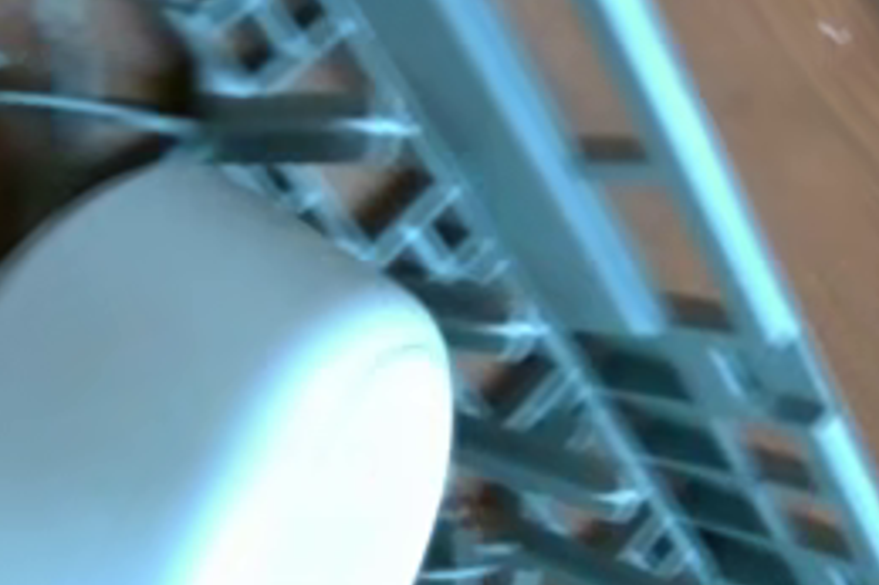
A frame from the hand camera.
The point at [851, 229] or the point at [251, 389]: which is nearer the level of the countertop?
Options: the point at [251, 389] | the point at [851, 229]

the point at [851, 229]

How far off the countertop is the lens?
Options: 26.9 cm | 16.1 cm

26.9 cm

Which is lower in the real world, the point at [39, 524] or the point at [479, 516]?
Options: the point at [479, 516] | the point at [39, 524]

the point at [479, 516]

